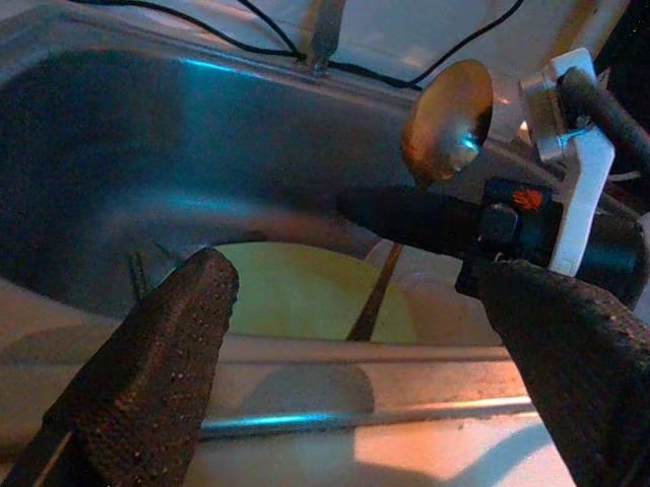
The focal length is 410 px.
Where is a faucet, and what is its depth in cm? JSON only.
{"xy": [326, 14], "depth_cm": 40.7}
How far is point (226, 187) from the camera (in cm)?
46.6
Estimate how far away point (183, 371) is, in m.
0.071
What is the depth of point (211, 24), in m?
0.441
